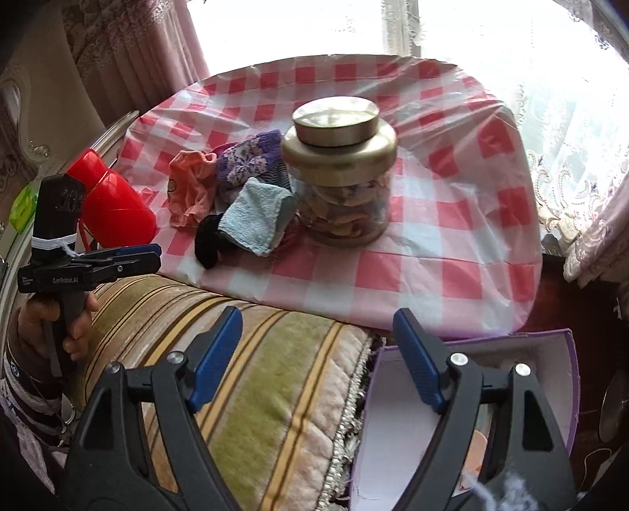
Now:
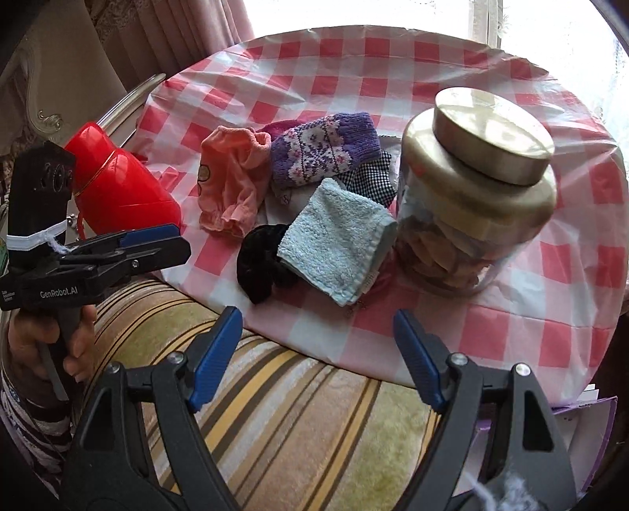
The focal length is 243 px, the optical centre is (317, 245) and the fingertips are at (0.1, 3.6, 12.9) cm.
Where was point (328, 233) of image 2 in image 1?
[250, 211]
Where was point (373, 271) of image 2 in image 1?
[280, 231]
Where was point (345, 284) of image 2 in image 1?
[261, 242]
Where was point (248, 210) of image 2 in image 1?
[202, 207]
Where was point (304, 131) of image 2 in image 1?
[237, 148]
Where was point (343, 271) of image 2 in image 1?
[259, 233]
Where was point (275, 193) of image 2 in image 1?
[221, 194]
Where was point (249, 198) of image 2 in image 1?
[203, 199]
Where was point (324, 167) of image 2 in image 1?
[249, 171]
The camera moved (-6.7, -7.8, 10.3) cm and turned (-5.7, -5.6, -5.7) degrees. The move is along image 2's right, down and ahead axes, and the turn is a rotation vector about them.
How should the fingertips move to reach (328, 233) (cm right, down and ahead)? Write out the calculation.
In image 1: (250, 211)
Lens distortion: small
Corrected for the turn = (250, 211) rotated by (5.7, 5.6, 5.7) degrees = (279, 182)
Parallax in y = 182 - 233 = -51 px
Pixels from centre = 182 - 245 = -63 px
Depth = (focal length × move down - pixels from centre × move ahead) / parallax = (243 × (-7.8) - (-63) × 10.3) / (-51) = (-1895.4 - (-648.9)) / (-51) = -1246.5 / (-51) = 24.4 cm
Right of the camera = (x - centre x) × depth / focal length = (328 - 317) × 24.4 / 243 = 1.1 cm
Down from the camera = (y - centre y) × depth / focal length = (233 - 245) × 24.4 / 243 = -1.2 cm
Offset = (right, down, depth) - fingertips = (1.1, -1.2, 24.4) - (0.1, 3.6, 12.9) = (1.0, -4.8, 11.5) cm
Between the fingers? no
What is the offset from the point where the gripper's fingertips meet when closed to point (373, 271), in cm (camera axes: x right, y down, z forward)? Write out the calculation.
In image 1: (280, 231)
Lens distortion: small
Corrected for the turn = (280, 231) rotated by (5.7, 5.6, 5.7) degrees = (306, 204)
Parallax in x = 306 - 373 = -67 px
Pixels from centre = 306 - 317 = -11 px
Depth = (focal length × move right - pixels from centre × move ahead) / parallax = (243 × (-6.7) - (-11) × 10.3) / (-67) = (-1628.1 - (-113.3)) / (-67) = -1514.8 / (-67) = 22.6 cm
Right of the camera ≈ 5.4 cm
Down from the camera ≈ 2.5 cm
Offset = (right, down, depth) - fingertips = (5.4, 2.5, 22.6) - (0.1, 3.6, 12.9) = (5.3, -1.1, 9.7) cm
Between the fingers? no
